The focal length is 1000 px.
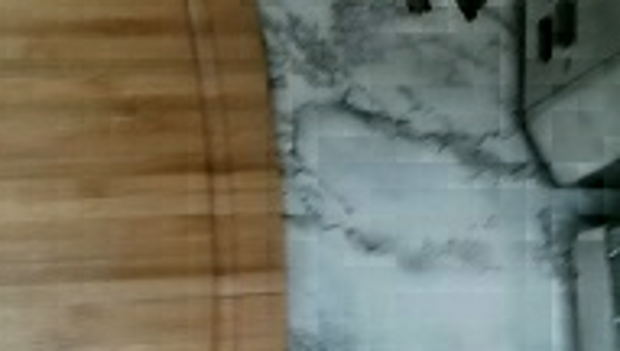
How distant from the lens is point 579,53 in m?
0.333

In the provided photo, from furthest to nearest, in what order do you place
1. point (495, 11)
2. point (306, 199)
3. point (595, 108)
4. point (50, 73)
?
point (495, 11), point (306, 199), point (50, 73), point (595, 108)

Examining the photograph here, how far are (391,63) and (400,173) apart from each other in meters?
0.045

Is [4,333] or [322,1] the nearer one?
[4,333]

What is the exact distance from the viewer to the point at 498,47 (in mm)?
406

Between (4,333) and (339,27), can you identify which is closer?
(4,333)

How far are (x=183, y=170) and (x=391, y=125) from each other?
0.087 m

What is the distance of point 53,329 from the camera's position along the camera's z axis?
0.335m

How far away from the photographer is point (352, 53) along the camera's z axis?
39.4cm

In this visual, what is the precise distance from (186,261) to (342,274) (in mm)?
62

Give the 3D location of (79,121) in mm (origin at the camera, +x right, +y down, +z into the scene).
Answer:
(-81, -19, 350)

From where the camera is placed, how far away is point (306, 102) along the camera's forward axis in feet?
1.269

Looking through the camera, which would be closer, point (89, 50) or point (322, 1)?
point (89, 50)

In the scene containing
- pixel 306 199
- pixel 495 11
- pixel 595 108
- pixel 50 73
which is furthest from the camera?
pixel 495 11

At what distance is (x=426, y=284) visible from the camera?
0.380 metres

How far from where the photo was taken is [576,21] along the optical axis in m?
0.337

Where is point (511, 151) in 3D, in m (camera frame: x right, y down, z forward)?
(0.079, -0.010, 0.398)

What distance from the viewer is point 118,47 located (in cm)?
35.8

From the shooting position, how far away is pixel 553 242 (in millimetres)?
393

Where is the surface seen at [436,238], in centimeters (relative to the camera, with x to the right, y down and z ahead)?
(4.8, 2.4, 38.5)

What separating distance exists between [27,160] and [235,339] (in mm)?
95

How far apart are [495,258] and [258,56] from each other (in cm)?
11.9

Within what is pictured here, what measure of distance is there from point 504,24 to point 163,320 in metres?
0.182
